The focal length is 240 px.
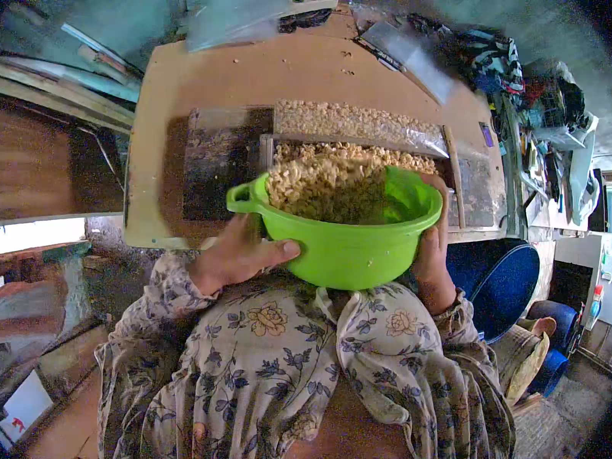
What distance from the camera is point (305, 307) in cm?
20.9

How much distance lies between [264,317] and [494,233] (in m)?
0.67

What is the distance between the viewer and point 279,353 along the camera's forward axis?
174 mm

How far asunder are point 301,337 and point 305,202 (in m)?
0.17

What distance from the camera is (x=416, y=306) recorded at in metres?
0.22

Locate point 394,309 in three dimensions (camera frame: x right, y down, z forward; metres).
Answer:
(0.088, 0.078, 0.211)

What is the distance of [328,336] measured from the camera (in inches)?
7.29

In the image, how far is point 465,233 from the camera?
0.52m

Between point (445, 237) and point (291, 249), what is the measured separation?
18.1 cm

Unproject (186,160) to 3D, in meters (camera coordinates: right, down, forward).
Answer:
(-0.220, -0.130, 0.384)

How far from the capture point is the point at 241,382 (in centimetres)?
14.9

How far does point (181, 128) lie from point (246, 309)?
0.37 meters

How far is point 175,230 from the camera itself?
40.7 centimetres

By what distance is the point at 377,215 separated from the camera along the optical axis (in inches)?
13.40

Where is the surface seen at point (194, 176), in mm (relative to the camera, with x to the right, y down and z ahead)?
(-203, -98, 388)

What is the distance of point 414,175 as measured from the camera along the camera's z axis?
27.4 centimetres
